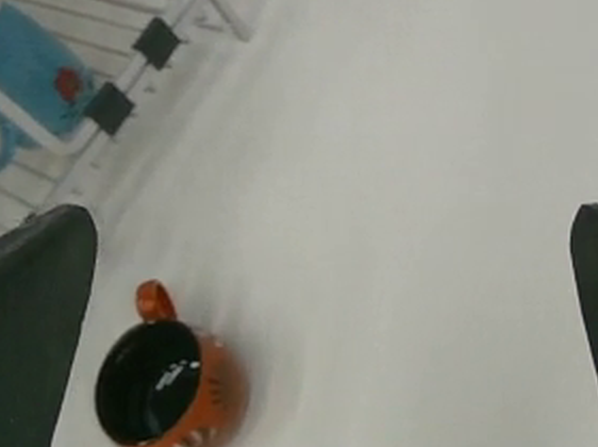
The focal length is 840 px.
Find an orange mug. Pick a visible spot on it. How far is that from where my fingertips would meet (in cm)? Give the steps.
Where the fingertips would meet: at (329, 220), depth ≈ 14.9 cm
Orange mug: at (169, 386), depth ≈ 50.4 cm
Ahead = object depth - fingertip depth = 50.4 - 14.9 = 35.5 cm
Right of the fingertips ≈ -10.6 cm
Down from the fingertips ≈ 14.9 cm
Distance = √(ahead² + right² + down²) = √(35.5² + (-10.6)² + 14.9²) = 39.9 cm
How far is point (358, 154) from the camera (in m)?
0.579
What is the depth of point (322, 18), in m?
0.674
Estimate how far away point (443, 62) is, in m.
0.600
